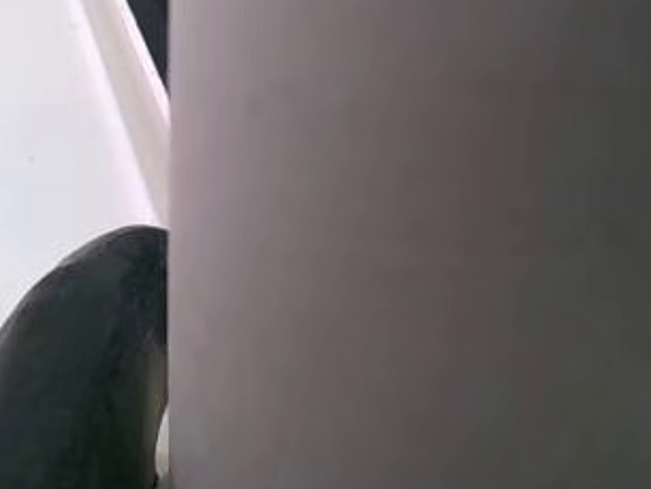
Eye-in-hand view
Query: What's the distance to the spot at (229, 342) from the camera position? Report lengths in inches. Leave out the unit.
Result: 2.2
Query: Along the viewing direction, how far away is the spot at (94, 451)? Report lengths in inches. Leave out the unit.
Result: 2.3
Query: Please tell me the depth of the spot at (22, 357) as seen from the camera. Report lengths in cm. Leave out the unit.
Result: 6.6
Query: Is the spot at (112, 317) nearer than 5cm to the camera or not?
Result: no
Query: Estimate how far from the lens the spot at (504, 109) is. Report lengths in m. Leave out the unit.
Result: 0.048
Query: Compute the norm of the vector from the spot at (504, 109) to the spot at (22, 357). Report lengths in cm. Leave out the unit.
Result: 4.1
